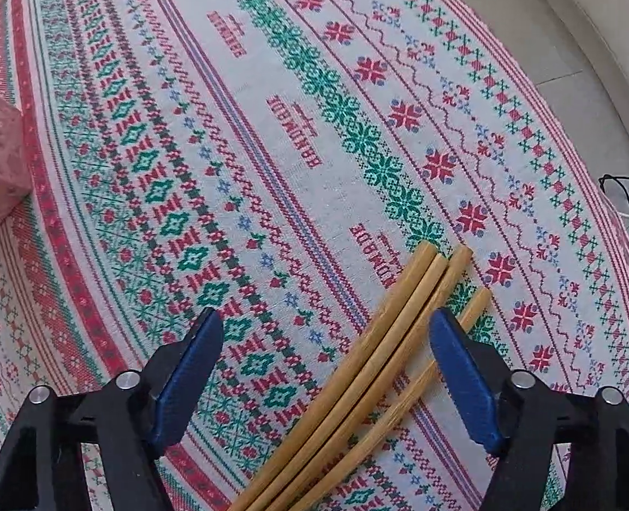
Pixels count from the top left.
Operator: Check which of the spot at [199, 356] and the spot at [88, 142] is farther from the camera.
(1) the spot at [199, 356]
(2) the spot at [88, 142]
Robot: (2) the spot at [88, 142]
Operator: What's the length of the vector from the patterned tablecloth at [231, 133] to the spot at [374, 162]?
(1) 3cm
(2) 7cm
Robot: (2) 7cm
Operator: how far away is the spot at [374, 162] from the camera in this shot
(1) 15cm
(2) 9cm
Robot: (1) 15cm
